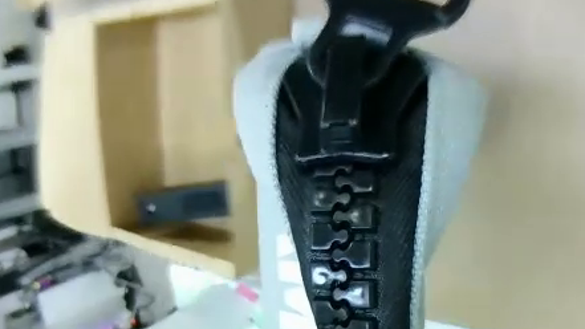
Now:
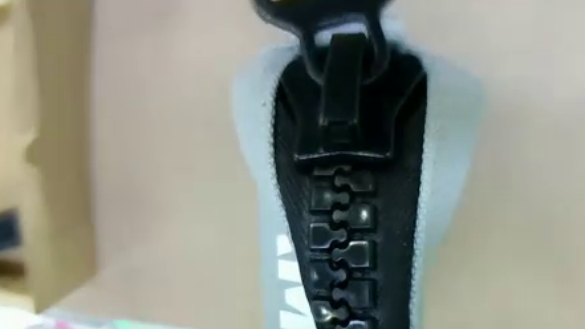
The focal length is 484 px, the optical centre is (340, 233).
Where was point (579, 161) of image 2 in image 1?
out of view
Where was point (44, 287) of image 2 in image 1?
[245, 255]
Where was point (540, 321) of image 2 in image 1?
out of view
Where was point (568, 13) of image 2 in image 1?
out of view
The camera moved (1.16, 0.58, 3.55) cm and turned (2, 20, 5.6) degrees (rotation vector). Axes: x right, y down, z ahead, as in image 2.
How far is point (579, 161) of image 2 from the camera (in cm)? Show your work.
Match in image 1: out of view, so can't triangulate
Depth ≈ 29.8 cm
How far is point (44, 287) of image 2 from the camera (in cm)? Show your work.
Match in image 1: (245, 255)
Lens distortion: too large to triangulate
Depth ≈ 31.5 cm
